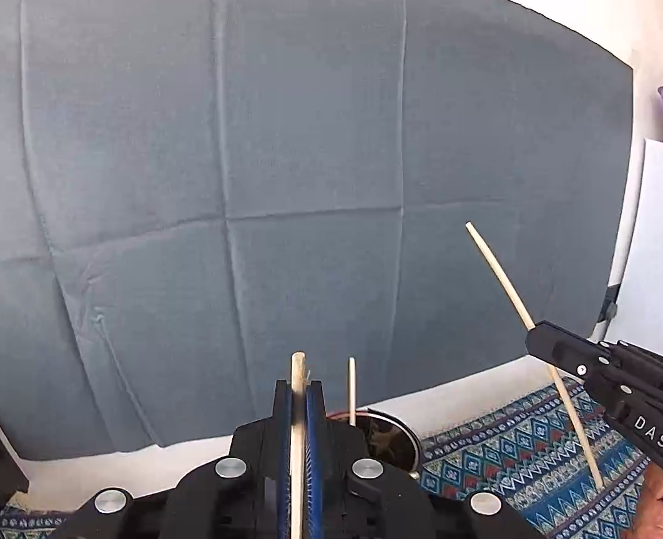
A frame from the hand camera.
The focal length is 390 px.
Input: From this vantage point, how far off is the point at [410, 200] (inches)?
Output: around 17.9 in
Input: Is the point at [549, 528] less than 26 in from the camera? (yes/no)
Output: yes
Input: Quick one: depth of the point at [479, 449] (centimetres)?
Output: around 48.5 cm
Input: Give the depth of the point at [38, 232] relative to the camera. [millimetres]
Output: around 312 mm
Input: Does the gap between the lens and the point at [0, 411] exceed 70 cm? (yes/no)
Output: no
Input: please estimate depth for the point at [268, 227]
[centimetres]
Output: around 40.4 cm
